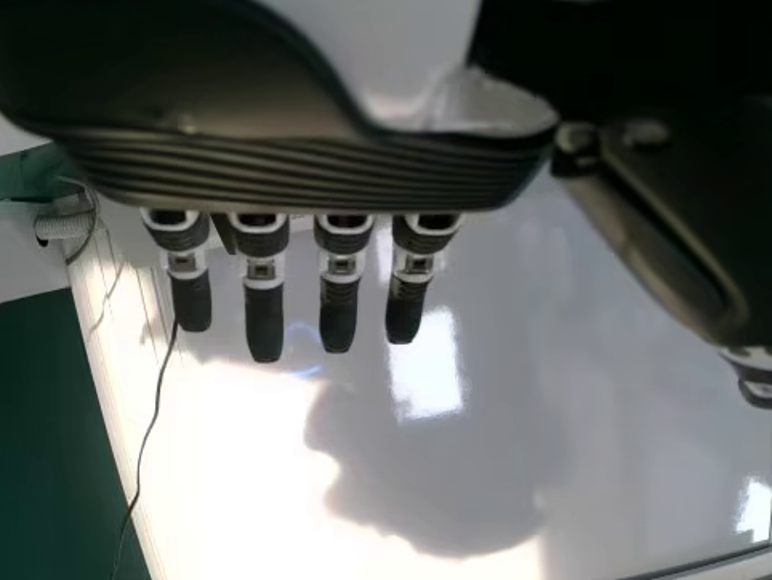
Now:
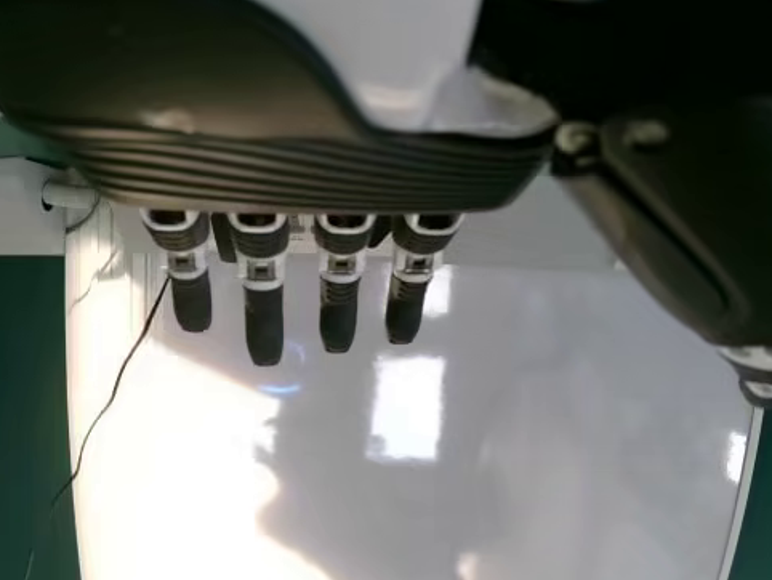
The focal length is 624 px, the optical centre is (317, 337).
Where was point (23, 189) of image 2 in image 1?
[15, 231]
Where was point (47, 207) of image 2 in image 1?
[42, 243]
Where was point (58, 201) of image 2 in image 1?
[53, 234]
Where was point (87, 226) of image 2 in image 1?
[86, 253]
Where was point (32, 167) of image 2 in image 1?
[19, 207]
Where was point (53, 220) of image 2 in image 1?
[51, 254]
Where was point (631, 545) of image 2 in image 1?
[686, 444]
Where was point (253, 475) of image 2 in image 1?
[311, 461]
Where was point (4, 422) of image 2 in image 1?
[47, 463]
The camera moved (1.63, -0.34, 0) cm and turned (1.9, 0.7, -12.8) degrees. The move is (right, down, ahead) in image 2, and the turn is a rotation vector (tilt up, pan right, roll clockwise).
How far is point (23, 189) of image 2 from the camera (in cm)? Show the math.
Same point in image 1: (15, 231)
Lens distortion: too large to triangulate
Depth: about 55.0 cm
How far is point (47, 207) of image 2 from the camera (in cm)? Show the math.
Same point in image 1: (42, 243)
Lens distortion: too large to triangulate
Depth: about 58.4 cm
